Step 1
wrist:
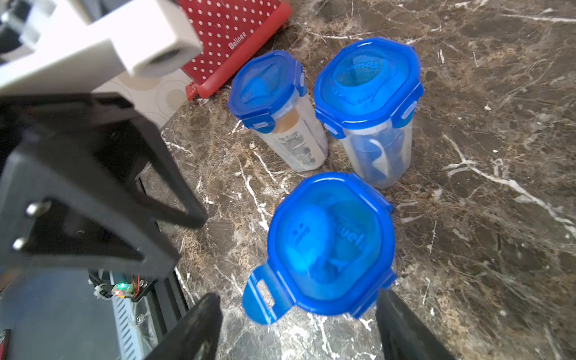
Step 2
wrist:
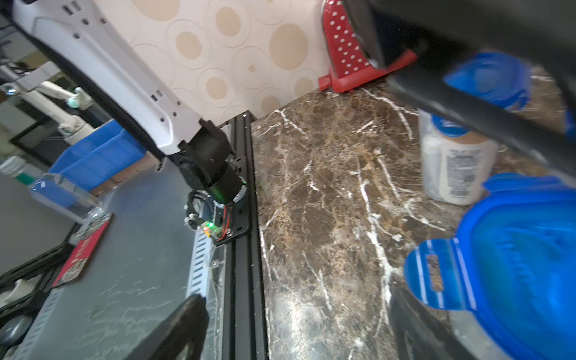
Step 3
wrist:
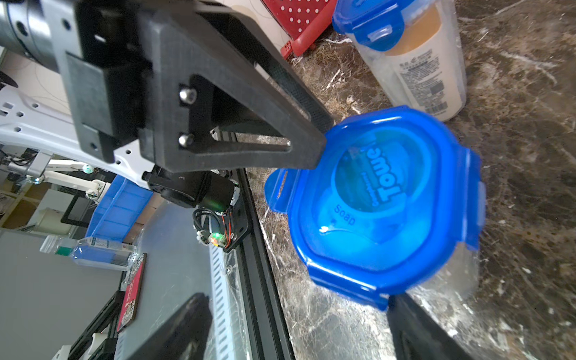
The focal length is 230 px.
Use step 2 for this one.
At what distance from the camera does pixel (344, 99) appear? 51.8cm
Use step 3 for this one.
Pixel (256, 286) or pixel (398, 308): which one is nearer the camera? pixel (398, 308)
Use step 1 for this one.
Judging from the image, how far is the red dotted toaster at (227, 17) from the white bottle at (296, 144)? 34.0cm
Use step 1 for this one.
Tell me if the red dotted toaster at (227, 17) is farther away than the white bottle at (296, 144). yes
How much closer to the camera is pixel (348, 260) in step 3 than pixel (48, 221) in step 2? 55.7cm
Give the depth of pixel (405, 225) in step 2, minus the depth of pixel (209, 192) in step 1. -14.3cm
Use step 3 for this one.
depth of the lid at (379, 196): 10.0cm
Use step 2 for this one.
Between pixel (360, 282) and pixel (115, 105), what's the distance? 37.7cm
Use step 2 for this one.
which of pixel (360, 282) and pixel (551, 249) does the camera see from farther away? pixel (360, 282)
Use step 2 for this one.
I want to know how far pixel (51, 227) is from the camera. 65.8cm
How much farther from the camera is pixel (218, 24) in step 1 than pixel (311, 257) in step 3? 35.0cm
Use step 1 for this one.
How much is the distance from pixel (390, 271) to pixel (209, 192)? 36.5cm
